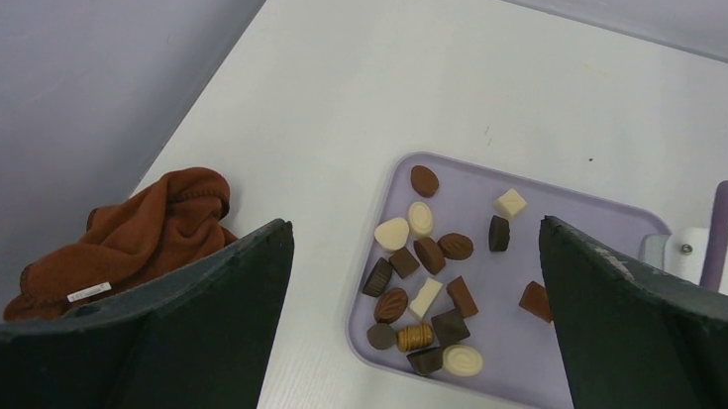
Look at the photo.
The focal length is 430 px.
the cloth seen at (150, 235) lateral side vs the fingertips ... Left
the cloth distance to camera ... 32.9 centimeters
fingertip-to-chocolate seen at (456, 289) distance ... 25.5 centimeters
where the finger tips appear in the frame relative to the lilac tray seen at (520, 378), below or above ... Above
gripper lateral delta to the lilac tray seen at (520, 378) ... Right: 8.9 centimeters
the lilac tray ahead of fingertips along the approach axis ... 1.6 centimeters
